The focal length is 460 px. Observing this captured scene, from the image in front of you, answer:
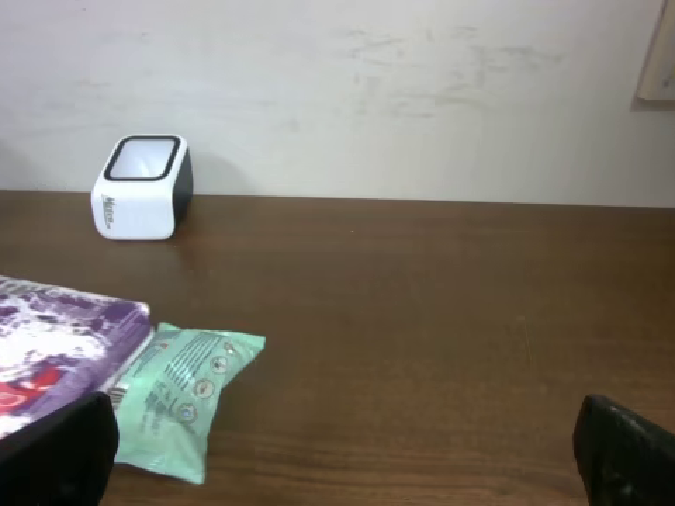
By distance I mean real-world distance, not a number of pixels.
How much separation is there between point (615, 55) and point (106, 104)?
0.62 m

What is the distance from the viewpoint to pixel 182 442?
25.0cm

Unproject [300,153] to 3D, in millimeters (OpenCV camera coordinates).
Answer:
(-49, -130, 599)

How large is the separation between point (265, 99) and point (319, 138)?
0.08 m

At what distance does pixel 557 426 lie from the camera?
0.30 m

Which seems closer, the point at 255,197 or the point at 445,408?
the point at 445,408

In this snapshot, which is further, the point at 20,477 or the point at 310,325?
the point at 310,325

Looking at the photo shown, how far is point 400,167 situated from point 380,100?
91 millimetres

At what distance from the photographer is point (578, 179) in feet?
1.94

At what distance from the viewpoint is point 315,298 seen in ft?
1.40

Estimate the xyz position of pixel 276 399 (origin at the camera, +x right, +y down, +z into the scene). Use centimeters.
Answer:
(-4.3, 10.4, 32.2)

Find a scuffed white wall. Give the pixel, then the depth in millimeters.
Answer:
(457, 85), 543 millimeters

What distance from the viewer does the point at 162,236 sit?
518 millimetres

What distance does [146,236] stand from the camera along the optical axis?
0.52 m

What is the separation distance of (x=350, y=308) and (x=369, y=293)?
31mm

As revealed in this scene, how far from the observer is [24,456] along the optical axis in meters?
0.07

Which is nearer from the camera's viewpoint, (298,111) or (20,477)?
(20,477)

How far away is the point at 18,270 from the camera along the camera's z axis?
469 mm
